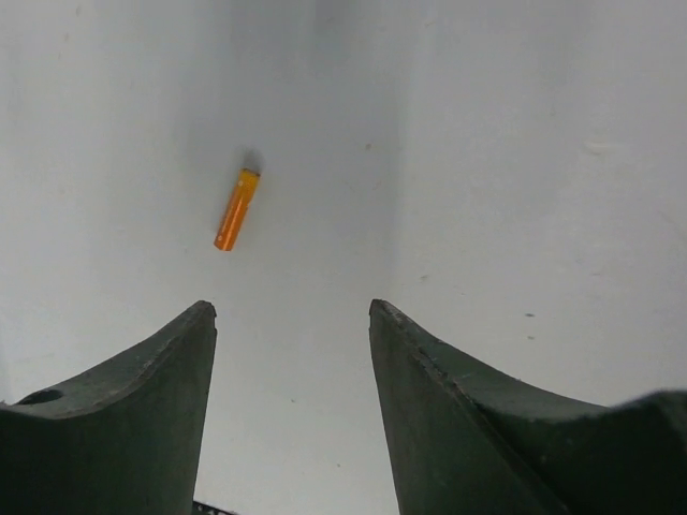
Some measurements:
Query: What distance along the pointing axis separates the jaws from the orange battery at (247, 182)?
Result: ~9.2 cm.
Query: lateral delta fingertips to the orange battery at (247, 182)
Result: 2.2 cm left.
